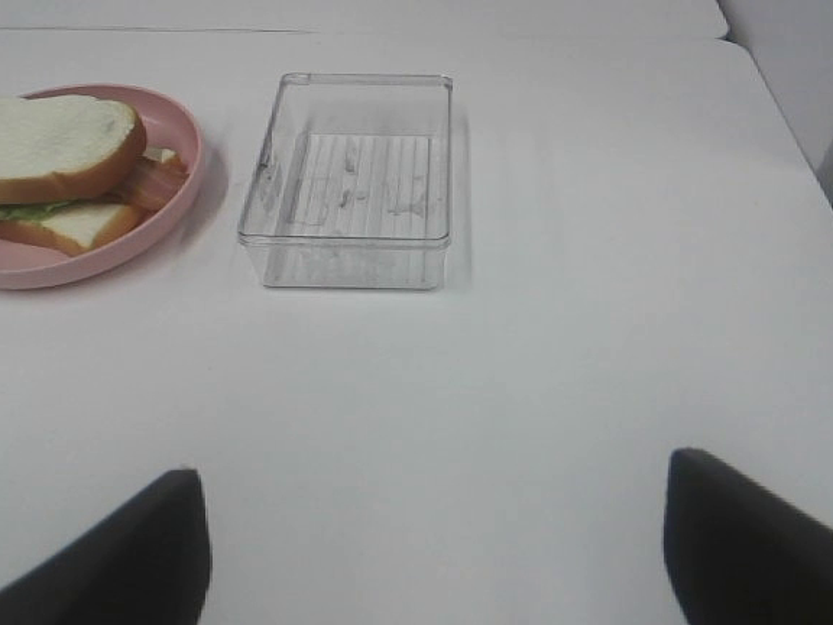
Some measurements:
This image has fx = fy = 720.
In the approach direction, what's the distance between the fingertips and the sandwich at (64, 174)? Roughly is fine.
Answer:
Estimated 38 cm.
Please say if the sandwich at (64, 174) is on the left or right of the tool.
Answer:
Left, as far as I can tell.
